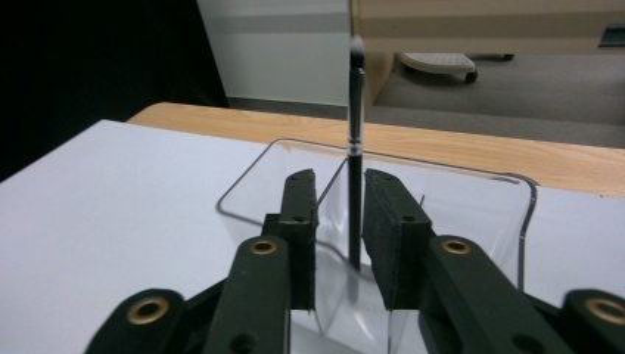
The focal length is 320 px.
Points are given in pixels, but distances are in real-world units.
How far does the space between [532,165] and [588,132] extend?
127.8 centimetres

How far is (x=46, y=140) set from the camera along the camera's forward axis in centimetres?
110.1

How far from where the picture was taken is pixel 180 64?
1397 mm

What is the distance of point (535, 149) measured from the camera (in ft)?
1.063

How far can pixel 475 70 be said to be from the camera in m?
1.596

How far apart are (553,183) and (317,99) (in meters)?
1.332

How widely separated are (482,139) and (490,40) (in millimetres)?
1003

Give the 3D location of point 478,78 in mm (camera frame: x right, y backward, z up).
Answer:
(872, -1668, 511)

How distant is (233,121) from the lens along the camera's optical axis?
1.522 ft

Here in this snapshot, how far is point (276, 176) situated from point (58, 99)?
1301 mm

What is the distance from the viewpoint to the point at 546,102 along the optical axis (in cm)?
142.1

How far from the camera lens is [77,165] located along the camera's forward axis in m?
0.396

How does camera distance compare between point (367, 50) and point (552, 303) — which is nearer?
point (552, 303)

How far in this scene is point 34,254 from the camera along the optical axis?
0.947ft

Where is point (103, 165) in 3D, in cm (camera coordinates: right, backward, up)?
(-25.3, -38.7, 1.3)

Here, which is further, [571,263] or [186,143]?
[186,143]

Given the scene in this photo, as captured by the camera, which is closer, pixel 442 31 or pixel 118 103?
pixel 442 31

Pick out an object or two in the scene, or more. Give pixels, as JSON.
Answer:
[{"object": "upright brush", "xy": [354, 155]}, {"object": "clear holder", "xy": [525, 221]}]
